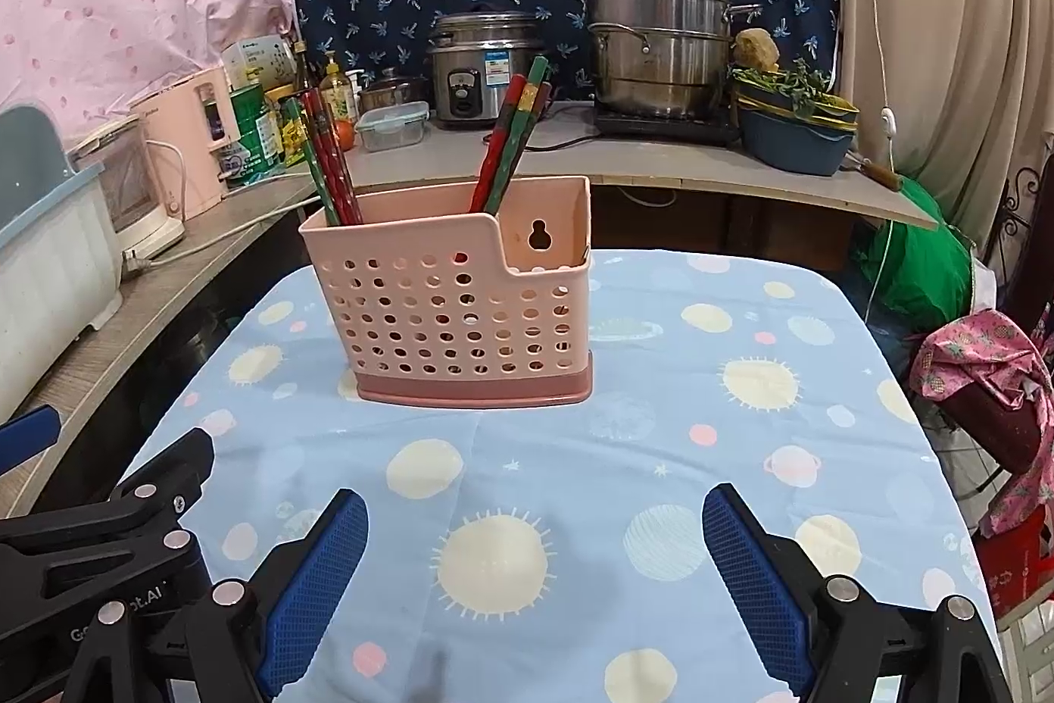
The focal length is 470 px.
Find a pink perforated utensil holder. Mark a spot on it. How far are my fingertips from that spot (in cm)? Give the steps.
Where the fingertips would meet: at (540, 499), depth ≈ 12.9 cm
Pink perforated utensil holder: at (451, 307), depth ≈ 29.3 cm
Forward = object depth - fingertip depth = 29.3 - 12.9 = 16.4 cm
Right of the fingertips ≈ -5.5 cm
Down from the fingertips ≈ -7.6 cm
Distance = √(forward² + right² + down²) = √(16.4² + (-5.5)² + (-7.6)²) = 18.9 cm
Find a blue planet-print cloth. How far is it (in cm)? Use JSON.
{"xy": [535, 662], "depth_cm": 20.4}
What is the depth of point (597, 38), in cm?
72.8
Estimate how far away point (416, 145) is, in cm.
85.1
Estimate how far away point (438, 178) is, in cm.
66.9
